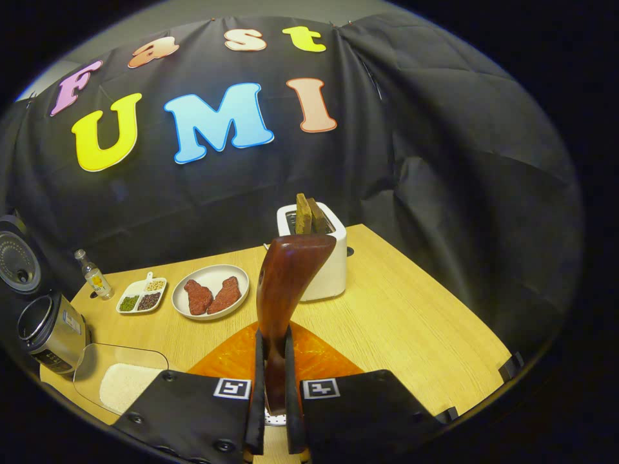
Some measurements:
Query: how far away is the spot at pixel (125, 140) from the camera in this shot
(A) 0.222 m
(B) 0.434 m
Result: B
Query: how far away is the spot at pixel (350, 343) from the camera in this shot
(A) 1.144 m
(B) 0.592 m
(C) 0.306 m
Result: C
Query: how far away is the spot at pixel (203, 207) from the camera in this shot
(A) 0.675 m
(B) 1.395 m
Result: A
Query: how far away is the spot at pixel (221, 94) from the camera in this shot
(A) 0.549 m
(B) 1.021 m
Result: A
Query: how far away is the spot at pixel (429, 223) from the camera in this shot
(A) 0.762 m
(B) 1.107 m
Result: A
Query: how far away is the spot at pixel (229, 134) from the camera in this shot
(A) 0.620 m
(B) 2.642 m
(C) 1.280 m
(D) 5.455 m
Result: A
